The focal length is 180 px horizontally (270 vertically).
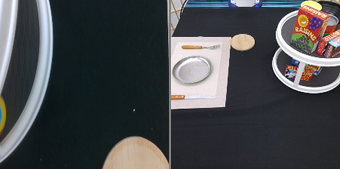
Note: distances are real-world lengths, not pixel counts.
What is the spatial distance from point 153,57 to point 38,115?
0.683 ft

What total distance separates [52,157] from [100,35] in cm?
16.1

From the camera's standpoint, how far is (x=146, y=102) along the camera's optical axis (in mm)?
319

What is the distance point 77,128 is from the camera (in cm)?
31.8

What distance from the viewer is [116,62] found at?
12.66 inches

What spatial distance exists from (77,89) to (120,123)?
0.082 metres

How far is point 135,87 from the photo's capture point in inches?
12.61

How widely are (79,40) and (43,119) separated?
4.36 inches

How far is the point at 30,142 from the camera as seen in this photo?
1.042 feet

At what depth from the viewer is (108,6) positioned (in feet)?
1.066

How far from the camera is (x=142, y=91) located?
320 mm

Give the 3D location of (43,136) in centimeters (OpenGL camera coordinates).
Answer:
(-7.5, -5.9, -31.8)

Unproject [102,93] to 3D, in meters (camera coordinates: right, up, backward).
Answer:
(0.026, -0.011, -0.320)

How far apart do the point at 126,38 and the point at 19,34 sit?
18.4cm

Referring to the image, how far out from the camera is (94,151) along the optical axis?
12.46 inches

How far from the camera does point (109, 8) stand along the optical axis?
32.5 centimetres

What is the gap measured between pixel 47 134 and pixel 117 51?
15.3 centimetres

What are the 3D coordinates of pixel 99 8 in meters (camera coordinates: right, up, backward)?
(0.021, 0.089, -0.325)
